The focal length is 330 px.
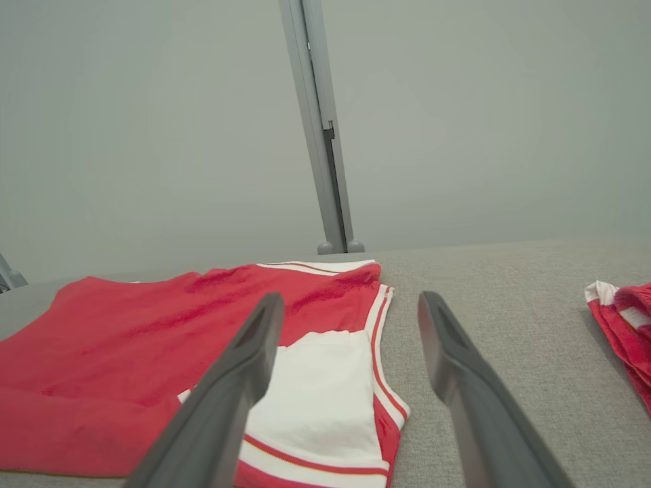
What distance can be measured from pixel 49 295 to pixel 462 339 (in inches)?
25.14

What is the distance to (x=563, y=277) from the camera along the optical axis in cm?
32.6

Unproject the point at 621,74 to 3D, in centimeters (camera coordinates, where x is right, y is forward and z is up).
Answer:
(51.0, 55.2, 29.4)

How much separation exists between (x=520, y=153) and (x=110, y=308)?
2.379 ft

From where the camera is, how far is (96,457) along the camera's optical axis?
20.9 cm

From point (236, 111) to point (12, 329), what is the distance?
0.529 metres

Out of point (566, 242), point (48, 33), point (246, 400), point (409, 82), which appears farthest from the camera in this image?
point (48, 33)

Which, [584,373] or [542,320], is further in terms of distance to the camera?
[542,320]

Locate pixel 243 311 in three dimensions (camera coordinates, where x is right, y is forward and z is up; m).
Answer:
(-0.083, 0.338, -0.068)

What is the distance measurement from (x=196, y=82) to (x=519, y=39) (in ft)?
1.995

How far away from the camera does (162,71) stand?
2.340 ft

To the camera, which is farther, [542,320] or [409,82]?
[409,82]

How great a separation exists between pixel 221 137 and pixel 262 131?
0.308ft

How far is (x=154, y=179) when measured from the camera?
2.689ft

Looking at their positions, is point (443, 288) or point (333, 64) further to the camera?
point (333, 64)

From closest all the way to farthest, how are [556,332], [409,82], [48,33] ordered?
[556,332], [409,82], [48,33]

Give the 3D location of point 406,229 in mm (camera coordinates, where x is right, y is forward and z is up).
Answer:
(184, 758, 33)

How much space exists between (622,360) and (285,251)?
2.294ft

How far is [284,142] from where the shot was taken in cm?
73.2

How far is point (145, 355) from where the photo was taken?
30.2 cm

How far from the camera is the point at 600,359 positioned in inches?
8.88

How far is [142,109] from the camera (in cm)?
75.5

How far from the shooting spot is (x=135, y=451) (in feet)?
0.661
